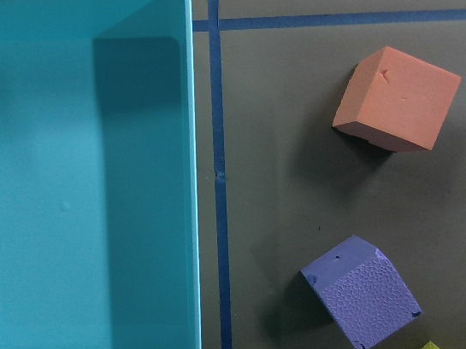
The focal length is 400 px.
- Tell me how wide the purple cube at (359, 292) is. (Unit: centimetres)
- Approximately 6 cm
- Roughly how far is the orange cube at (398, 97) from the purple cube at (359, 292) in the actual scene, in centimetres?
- Approximately 15 cm
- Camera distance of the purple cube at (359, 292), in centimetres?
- Approximately 31 cm
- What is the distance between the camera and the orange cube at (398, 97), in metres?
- Approximately 0.30 m
